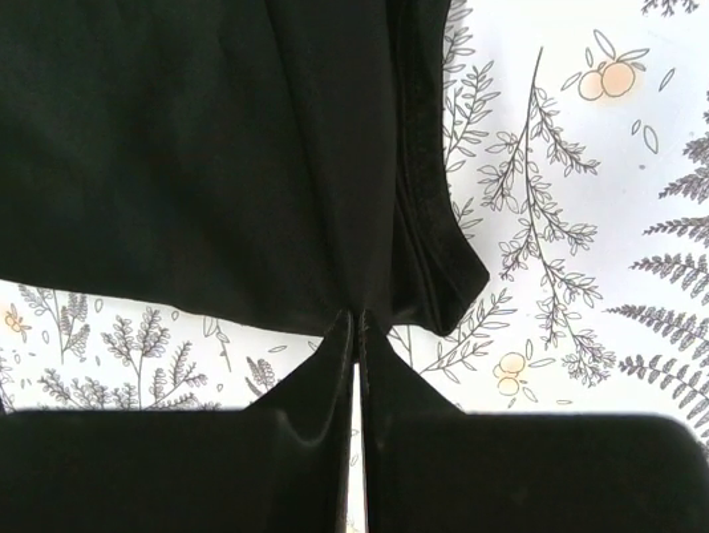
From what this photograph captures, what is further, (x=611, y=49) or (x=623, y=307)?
(x=623, y=307)

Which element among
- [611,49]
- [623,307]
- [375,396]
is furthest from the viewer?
[623,307]

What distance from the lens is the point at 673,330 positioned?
0.594 ft

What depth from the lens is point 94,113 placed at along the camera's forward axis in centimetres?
17.8

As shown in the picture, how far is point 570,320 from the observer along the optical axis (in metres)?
0.188

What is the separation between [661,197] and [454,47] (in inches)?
3.27

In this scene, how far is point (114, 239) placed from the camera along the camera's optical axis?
19.2 centimetres

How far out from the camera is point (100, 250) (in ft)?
0.639

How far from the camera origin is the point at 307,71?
0.525ft

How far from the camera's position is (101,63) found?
6.78 inches

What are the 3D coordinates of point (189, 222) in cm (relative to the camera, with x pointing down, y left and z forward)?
(-1.6, 6.0, 18.9)

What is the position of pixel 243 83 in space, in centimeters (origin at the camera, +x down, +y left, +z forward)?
(-6.0, 3.6, 17.0)

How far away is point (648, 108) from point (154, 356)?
0.215m

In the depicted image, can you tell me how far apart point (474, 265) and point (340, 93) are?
0.074 meters

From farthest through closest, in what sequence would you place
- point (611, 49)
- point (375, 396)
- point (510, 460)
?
point (611, 49) → point (375, 396) → point (510, 460)

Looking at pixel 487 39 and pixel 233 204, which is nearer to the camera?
pixel 487 39

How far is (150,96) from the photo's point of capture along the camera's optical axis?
0.174 m

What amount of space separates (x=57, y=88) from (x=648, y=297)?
21.5 cm

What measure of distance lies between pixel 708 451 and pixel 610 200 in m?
0.106

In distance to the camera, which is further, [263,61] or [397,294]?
[397,294]

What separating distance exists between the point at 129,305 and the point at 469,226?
148 mm

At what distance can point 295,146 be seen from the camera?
0.175 meters

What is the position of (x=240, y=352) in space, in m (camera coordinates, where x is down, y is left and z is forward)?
(0.037, 0.048, 0.223)
